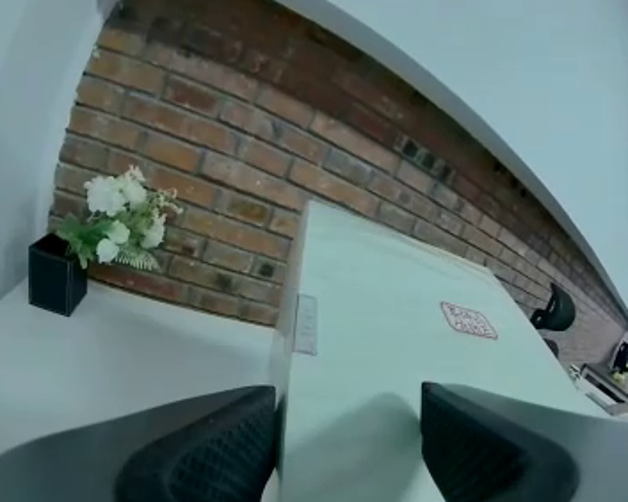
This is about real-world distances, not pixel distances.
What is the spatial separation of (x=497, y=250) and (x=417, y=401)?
1005mm

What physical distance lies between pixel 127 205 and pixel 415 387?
1.726 feet

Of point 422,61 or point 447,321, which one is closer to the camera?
point 447,321

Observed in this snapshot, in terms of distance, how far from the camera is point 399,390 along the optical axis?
104 mm

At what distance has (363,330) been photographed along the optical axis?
12.4cm

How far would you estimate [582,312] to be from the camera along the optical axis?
139.3cm

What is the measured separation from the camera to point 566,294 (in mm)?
779

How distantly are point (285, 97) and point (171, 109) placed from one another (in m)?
0.24

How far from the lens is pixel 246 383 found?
513 millimetres

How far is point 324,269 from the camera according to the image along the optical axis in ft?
0.49

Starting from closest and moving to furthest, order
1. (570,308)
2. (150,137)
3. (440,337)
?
(440,337)
(150,137)
(570,308)

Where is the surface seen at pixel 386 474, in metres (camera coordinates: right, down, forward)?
(0.024, 0.082, 0.078)

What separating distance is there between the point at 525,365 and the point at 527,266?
1.16 m

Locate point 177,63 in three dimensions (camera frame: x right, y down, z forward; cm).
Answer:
(-28.8, -37.7, 46.5)

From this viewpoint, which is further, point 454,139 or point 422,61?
point 454,139

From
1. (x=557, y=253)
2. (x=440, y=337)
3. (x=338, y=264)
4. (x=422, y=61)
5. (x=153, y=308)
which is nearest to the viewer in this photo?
(x=440, y=337)

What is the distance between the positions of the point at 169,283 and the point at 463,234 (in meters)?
0.86

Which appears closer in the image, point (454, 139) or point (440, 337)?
point (440, 337)

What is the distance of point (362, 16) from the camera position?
0.38 metres

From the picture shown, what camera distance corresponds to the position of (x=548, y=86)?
1.646ft

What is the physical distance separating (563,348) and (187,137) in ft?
8.48

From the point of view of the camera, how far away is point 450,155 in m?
0.68

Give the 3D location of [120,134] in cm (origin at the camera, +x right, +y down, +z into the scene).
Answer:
(-40.7, -23.8, 48.6)
